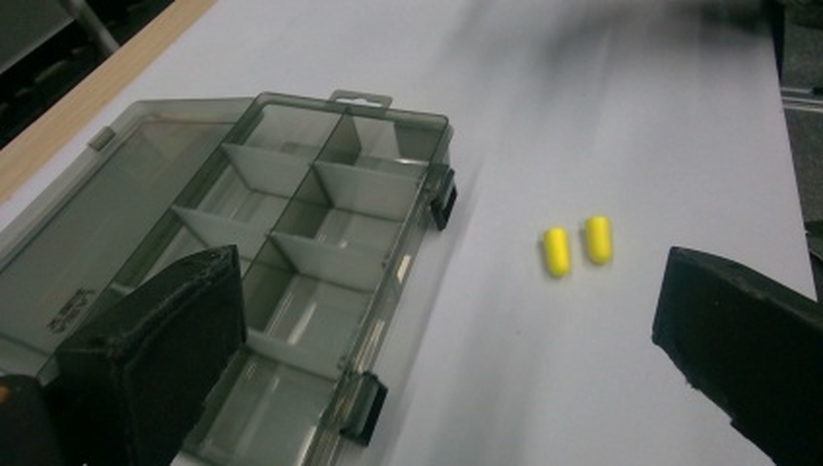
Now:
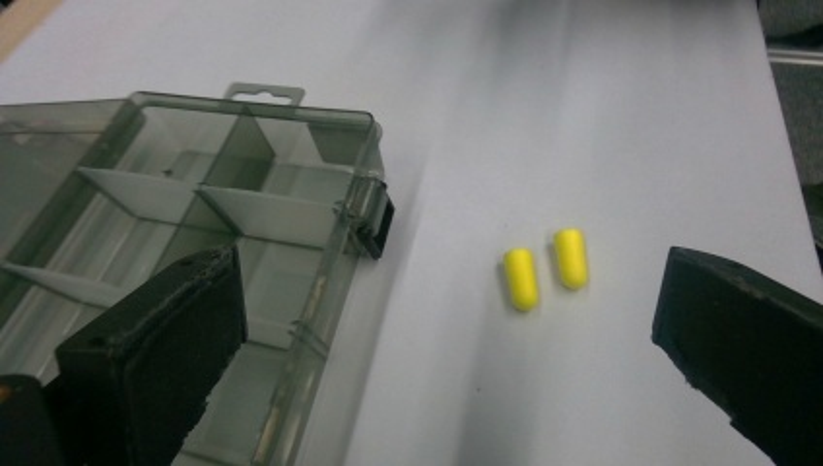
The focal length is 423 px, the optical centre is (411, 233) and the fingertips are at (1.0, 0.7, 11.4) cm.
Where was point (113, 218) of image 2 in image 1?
[233, 188]
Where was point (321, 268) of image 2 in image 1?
[397, 235]
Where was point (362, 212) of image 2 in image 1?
[436, 188]
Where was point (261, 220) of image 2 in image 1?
[352, 194]
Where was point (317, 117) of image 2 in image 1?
[403, 118]
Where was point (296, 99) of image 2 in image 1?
[385, 105]
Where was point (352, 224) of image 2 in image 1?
[427, 198]
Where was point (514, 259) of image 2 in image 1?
[552, 237]
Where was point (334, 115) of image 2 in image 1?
[417, 117]
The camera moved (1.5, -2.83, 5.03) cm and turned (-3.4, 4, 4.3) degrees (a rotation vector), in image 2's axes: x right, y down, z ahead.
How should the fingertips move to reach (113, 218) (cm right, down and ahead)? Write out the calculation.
Match in image 1: (233, 188)
Lens distortion: small
With the camera's turn undone = (233, 188) rotated by (3.4, -4, -4.3) degrees = (192, 176)
Parallax in x = 192 − 113 = 79 px
Pixels from centre = 192 − 411 = -219 px
Depth = (focal length × move right − pixels from centre × move ahead) ÷ parallax = (423 × 1.5 − (-219) × 5.03) ÷ 79 = (634.5 − (-1101.57)) ÷ 79 = 1736.07 ÷ 79 = 22.0 cm
Right of the camera ≈ -15.7 cm
Down from the camera ≈ -0.8 cm
Offset = (right, down, depth) − fingertips = (-15.7, -0.8, 22.0) − (1.0, 0.7, 11.4) = (-16.7, -1.5, 10.6) cm
Between the fingers? no
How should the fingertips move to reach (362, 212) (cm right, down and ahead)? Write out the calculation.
Match in image 1: (436, 188)
Lens distortion: small
With the camera's turn undone = (436, 188) rotated by (3.4, -4, -4.3) degrees = (402, 162)
Parallax in y = 162 − 212 = -50 px
Pixels from centre = 162 − 233 = -71 px
Depth = (focal length × move down − pixels from centre × move ahead) ÷ parallax = (423 × (-2.83) − (-71) × 5.03) ÷ (-50) = (-1197.09 − (-357.13)) ÷ (-50) = -839.96 ÷ (-50) = 16.8 cm
Right of the camera = (x − centre x) × depth ÷ focal length = (362 − 411) × 16.8 ÷ 423 = -1.9 cm
Down from the camera = (y − centre y) × depth ÷ focal length = (212 − 233) × 16.8 ÷ 423 = -0.8 cm
Offset = (right, down, depth) − fingertips = (-1.9, -0.8, 16.8) − (1.0, 0.7, 11.4) = (-2.9, -1.5, 5.4) cm
Between the fingers? no
